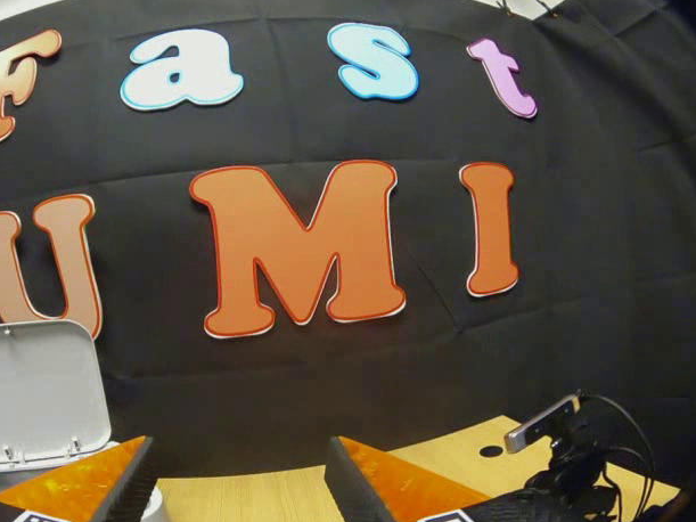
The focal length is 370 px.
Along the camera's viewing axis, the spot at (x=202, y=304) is 10.9 inches out.
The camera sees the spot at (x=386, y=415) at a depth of 13.2 inches.
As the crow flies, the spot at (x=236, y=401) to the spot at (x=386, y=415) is 5.9 inches.
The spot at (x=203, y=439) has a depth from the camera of 10.8 inches.
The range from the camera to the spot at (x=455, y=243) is 14.0 inches.
